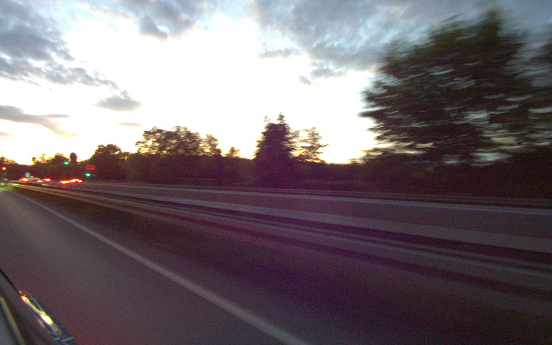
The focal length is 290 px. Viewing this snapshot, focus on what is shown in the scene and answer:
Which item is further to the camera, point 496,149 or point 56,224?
point 496,149

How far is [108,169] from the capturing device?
78.1 m

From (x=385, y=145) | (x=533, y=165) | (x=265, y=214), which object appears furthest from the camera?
(x=385, y=145)

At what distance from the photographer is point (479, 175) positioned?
57.7 feet

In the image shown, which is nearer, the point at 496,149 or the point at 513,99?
the point at 513,99

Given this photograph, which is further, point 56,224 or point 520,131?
point 520,131

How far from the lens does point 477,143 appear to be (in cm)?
1668

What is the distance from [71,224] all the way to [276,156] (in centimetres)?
3122

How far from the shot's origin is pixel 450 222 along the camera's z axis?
2.59 meters

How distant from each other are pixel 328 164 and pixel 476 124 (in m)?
26.4

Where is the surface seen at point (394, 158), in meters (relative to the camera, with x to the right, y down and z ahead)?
(8.88, -0.90, 20.81)

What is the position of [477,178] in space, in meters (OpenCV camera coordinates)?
(12.71, 0.45, 17.70)

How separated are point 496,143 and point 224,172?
117 ft

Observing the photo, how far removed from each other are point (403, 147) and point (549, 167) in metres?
8.46

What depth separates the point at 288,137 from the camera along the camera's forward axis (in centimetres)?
3898

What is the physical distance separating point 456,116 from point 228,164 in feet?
150

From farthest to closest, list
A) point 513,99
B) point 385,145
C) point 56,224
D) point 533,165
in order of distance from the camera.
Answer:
point 385,145 > point 533,165 > point 513,99 > point 56,224

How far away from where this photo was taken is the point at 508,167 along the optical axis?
648 inches

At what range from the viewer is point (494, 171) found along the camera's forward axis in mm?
17291

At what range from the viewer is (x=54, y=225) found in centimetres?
843

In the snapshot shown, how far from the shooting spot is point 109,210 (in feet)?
35.6

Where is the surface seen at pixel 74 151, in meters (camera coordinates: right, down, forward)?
(-10.80, -1.07, 15.74)

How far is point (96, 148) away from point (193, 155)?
41013 mm
